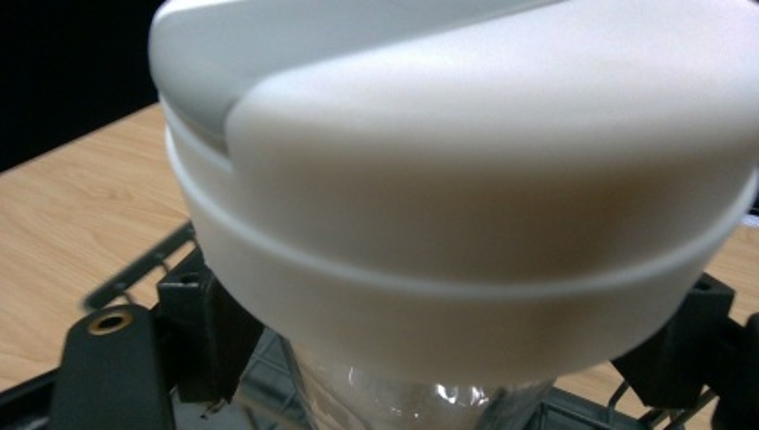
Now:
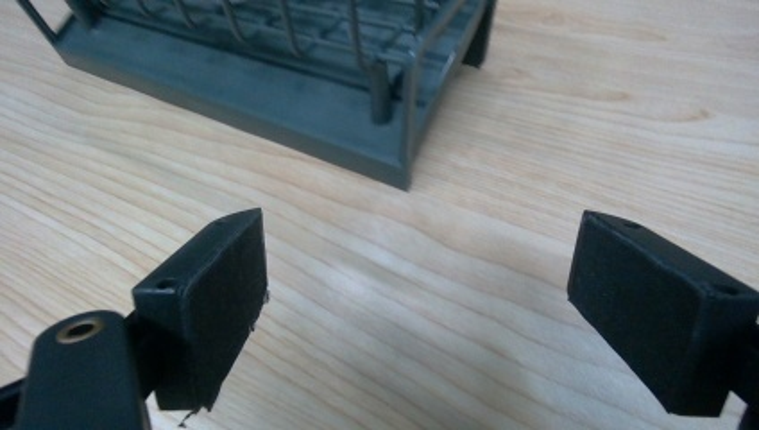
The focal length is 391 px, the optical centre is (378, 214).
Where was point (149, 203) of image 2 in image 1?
out of view
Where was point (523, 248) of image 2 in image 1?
out of view
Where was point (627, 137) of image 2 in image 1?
out of view
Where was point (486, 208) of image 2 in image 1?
out of view
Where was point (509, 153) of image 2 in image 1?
out of view
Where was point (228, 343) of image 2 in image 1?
on the gripper
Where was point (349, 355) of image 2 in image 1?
out of view
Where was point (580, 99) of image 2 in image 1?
out of view
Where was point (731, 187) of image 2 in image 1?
out of view
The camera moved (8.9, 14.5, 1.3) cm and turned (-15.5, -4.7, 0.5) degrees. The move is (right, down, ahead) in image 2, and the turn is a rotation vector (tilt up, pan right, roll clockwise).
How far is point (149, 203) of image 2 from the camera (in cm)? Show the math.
In image 1: out of view, so can't triangulate
Depth: about 16.5 cm
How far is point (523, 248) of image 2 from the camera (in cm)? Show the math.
In image 1: out of view, so can't triangulate
Depth: about 14.2 cm
